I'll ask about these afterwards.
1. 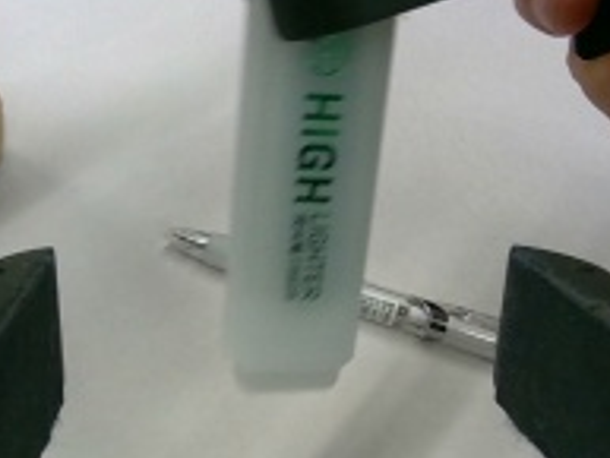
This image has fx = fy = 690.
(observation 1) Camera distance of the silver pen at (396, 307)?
around 22.2 cm
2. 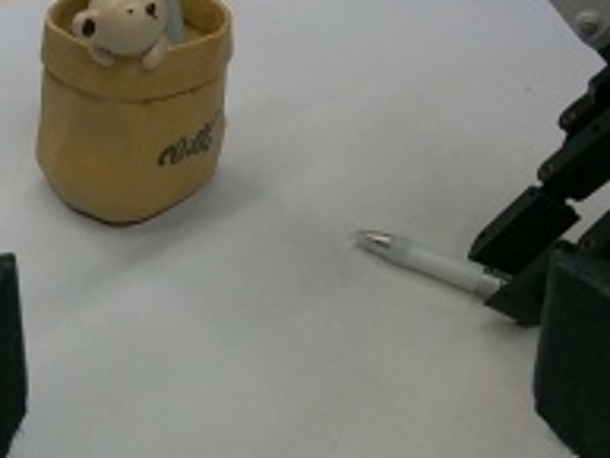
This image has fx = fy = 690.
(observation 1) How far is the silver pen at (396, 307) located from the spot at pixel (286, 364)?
around 10.3 cm
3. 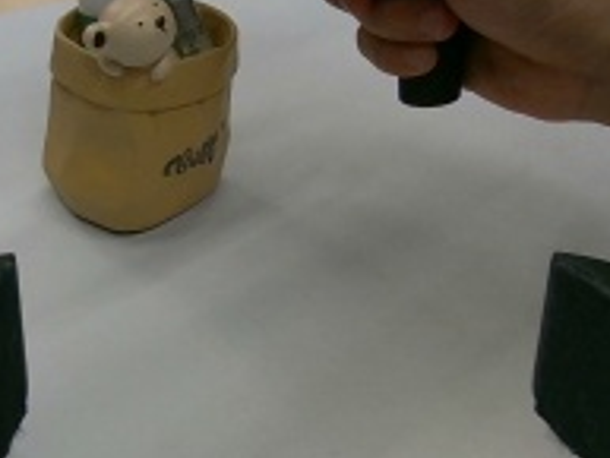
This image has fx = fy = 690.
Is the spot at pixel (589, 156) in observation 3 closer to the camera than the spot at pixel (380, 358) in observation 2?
no
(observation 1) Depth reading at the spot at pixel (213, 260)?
around 23.0 cm
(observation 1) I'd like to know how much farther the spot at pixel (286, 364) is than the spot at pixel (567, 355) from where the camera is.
around 3.5 cm
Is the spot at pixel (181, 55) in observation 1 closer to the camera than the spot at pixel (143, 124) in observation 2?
no
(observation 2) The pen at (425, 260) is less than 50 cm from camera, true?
yes
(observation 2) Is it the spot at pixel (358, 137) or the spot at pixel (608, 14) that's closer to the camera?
the spot at pixel (608, 14)
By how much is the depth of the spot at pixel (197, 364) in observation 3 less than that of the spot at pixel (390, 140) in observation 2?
13.2 cm
